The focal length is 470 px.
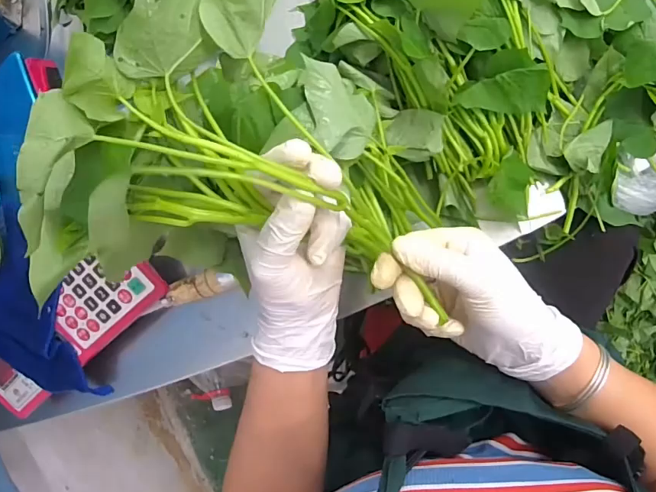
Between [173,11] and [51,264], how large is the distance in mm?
156

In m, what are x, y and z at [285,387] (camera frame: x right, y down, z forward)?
(-0.030, 0.096, 0.308)

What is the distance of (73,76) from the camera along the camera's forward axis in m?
0.170

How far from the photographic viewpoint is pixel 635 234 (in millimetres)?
392

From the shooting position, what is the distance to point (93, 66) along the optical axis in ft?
0.598

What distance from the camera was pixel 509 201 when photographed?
0.374 metres

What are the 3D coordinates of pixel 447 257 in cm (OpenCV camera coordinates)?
(6.9, 0.7, 26.4)

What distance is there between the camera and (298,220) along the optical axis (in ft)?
0.746

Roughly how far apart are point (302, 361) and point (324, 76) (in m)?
0.197

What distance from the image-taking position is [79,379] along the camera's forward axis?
444 millimetres

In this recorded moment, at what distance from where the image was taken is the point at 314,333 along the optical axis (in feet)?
0.984

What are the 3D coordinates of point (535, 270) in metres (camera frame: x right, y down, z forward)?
(0.195, 0.027, 0.413)

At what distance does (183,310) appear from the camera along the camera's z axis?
1.476 ft

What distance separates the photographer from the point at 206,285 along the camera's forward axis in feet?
1.388

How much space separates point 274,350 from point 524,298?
0.160 m
